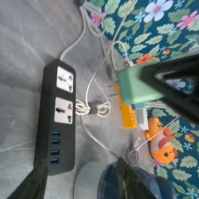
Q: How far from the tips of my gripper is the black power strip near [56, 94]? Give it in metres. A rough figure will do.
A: Approximately 0.10 metres.
